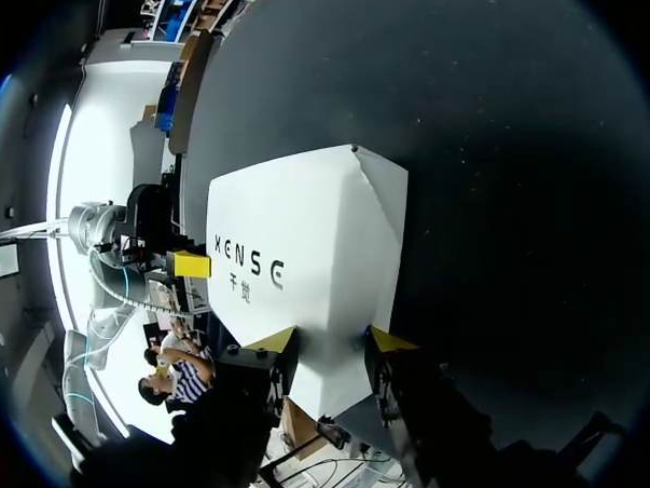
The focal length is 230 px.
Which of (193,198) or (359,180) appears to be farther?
(193,198)

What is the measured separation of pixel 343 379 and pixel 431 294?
0.209ft

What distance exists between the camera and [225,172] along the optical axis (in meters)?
0.288

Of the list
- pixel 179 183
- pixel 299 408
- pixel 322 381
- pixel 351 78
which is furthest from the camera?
pixel 179 183

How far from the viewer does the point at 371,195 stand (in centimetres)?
8.9

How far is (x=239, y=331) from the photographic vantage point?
0.168 m

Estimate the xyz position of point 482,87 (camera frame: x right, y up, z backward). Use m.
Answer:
(0.071, 0.073, -0.067)

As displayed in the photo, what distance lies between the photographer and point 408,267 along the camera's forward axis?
4.19 inches

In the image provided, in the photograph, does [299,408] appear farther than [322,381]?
Yes

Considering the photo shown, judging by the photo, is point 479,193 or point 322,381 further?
point 322,381

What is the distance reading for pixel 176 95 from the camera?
141.9cm

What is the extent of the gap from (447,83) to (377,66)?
0.049 m

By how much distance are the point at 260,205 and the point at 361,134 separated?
0.238ft

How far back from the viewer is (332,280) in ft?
0.295

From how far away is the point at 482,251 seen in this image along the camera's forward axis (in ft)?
0.259

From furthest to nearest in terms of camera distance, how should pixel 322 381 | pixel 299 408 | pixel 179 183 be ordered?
1. pixel 179 183
2. pixel 299 408
3. pixel 322 381

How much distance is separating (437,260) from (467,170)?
0.143ft

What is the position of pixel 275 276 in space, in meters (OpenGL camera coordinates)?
(-0.027, -0.018, -0.120)

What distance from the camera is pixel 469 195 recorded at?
82 millimetres

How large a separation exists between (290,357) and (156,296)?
11.181 feet

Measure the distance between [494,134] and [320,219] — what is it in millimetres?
85

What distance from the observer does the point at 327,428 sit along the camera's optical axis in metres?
0.829

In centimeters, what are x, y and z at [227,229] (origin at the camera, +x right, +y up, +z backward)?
(-7.8, 1.2, -17.2)
